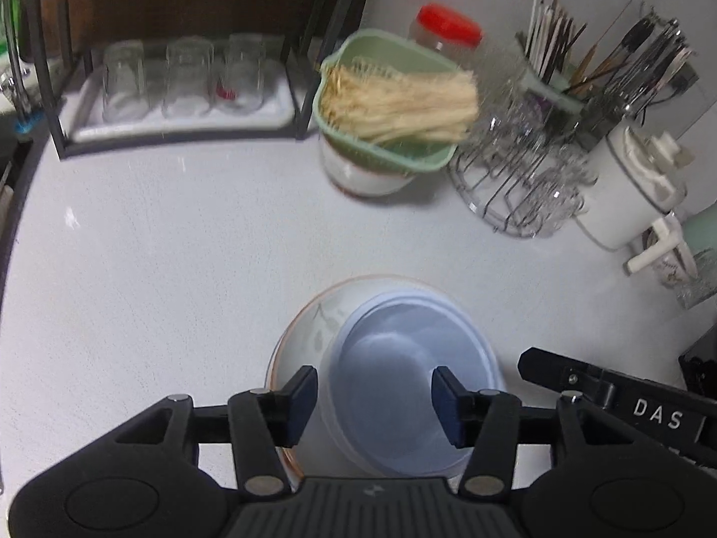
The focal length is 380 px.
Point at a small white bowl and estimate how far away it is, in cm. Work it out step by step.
Pixel: (363, 182)
Opposite edges: (320, 157), (397, 190)
Apparent size = √((397 − 320)² + (190 − 157)²) = 84 px
True size ≈ 8.4 cm
Depth = focal length × true size ÷ apparent size = 380 × 8.4 ÷ 84 = 38.0 cm
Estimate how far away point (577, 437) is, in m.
0.072
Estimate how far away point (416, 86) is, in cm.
30.4
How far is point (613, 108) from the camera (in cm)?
52.3
